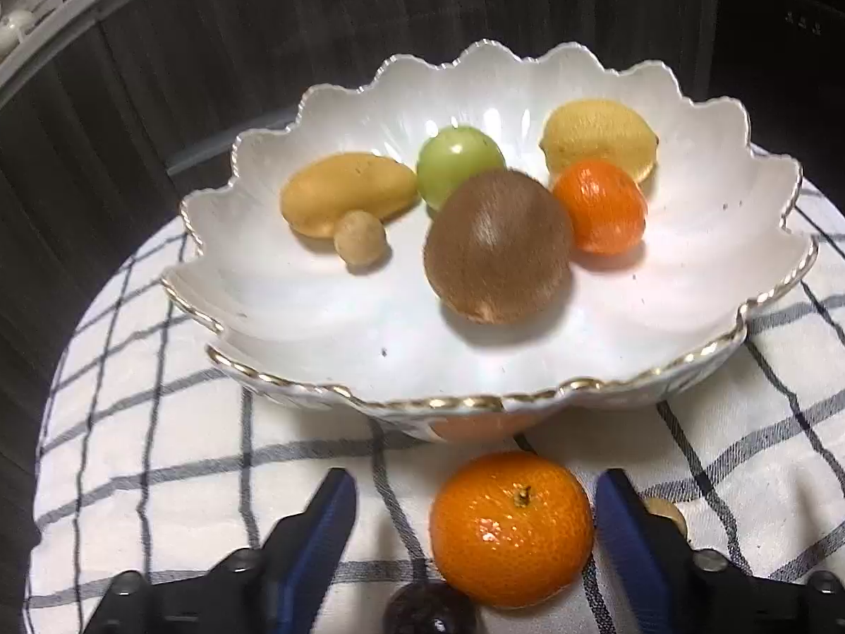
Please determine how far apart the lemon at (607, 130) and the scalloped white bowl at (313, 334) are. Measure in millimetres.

171 mm

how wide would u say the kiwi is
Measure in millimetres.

55 mm

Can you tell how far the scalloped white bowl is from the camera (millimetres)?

180 mm

